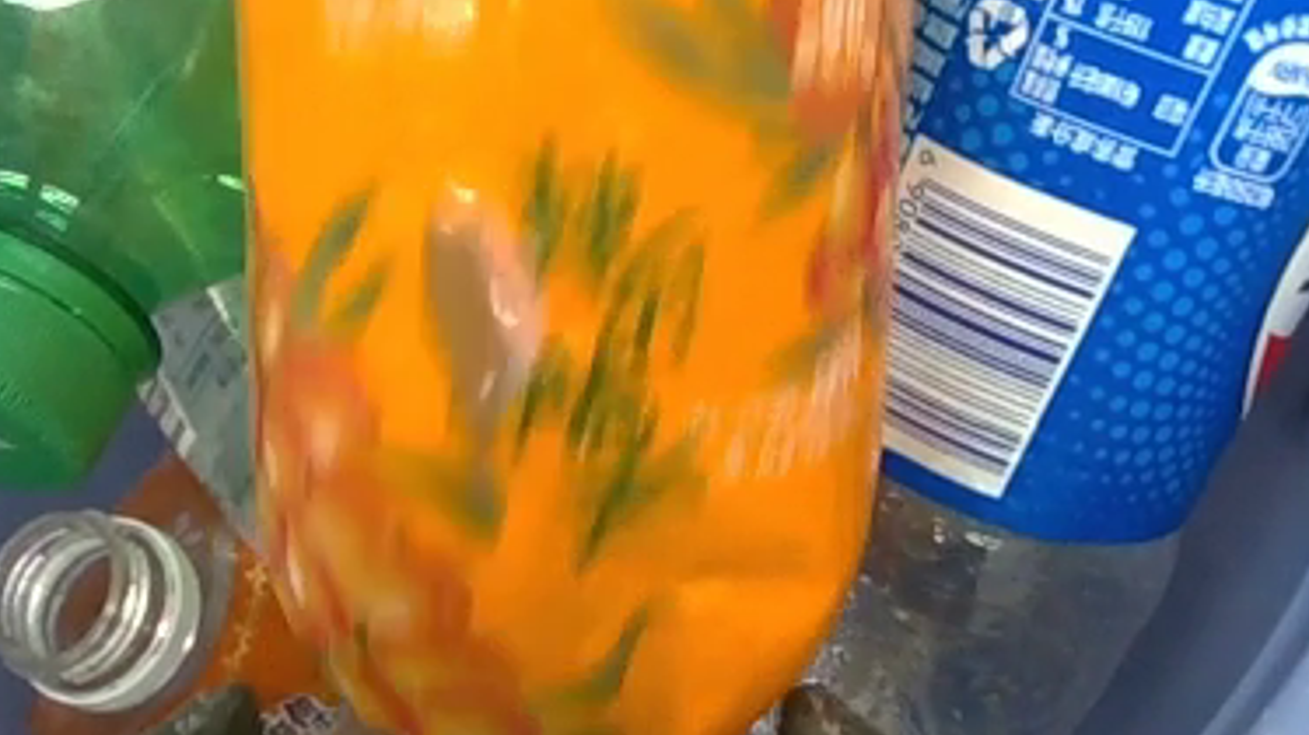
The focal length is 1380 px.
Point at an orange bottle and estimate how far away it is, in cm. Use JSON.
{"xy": [565, 281], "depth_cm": 10.7}
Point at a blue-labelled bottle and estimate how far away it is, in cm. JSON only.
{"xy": [1160, 71], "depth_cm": 12.9}
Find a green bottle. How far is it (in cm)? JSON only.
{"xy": [110, 71], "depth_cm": 14.6}
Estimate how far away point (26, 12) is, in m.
0.146
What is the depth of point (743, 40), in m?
0.103
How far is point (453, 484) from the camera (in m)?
0.114
